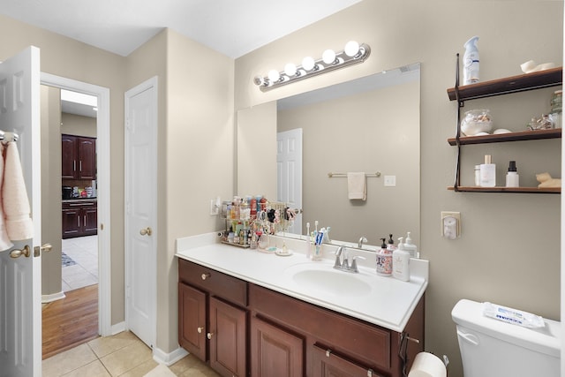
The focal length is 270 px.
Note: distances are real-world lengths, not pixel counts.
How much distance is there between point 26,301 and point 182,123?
1342 mm

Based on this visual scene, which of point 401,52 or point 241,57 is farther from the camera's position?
point 241,57

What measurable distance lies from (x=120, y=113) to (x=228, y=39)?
1.11m

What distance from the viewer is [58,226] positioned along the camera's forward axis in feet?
9.27

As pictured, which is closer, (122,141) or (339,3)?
(339,3)

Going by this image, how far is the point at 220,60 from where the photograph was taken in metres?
2.25

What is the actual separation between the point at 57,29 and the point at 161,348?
94.1 inches

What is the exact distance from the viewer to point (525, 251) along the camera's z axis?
1.20m

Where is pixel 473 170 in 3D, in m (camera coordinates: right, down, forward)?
(0.92, -0.08, 1.30)

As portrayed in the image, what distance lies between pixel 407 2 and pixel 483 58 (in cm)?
51

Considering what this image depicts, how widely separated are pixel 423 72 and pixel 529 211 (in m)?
0.82

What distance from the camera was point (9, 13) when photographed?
1729mm

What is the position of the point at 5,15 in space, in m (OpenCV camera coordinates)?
(-1.77, -1.11, 1.74)

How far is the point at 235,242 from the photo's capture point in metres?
2.14

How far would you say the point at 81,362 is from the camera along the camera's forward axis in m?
1.96

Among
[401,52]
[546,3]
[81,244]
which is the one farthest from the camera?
[81,244]

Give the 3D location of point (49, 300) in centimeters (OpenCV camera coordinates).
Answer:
(-245, 118, 287)

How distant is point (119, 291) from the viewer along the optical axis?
235cm

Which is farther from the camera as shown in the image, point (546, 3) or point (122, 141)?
point (122, 141)

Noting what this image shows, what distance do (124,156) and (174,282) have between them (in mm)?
1169

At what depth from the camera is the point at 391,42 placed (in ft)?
5.01

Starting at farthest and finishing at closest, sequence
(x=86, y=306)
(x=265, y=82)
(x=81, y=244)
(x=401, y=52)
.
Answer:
(x=81, y=244) > (x=86, y=306) > (x=265, y=82) > (x=401, y=52)

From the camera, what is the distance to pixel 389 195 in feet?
5.18
